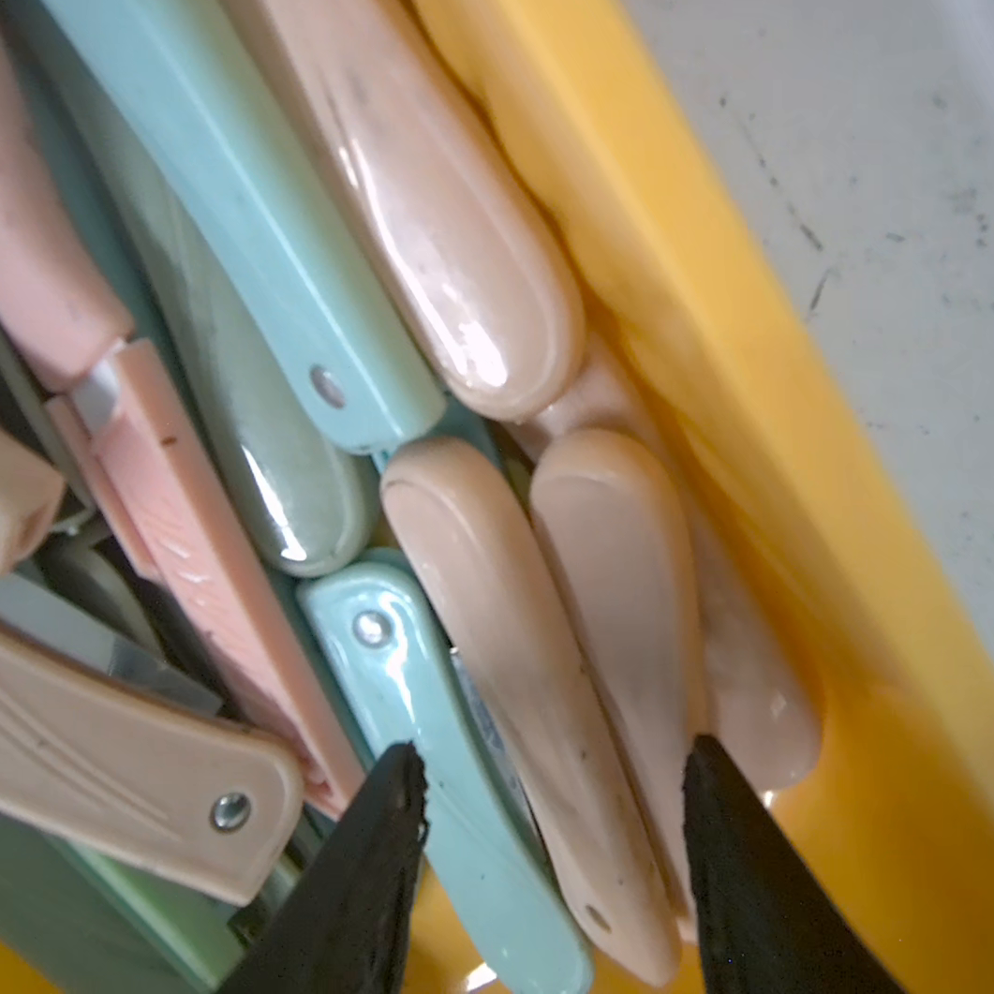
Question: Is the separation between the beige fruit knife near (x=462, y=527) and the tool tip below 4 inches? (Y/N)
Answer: Y

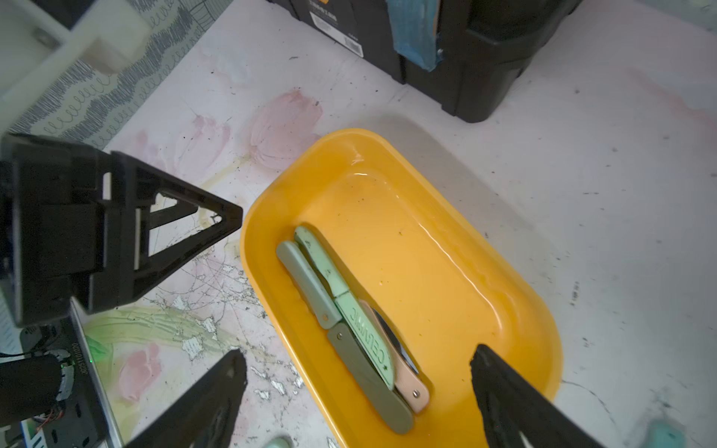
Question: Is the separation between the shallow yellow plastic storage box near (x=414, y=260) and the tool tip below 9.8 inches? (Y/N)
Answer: Y

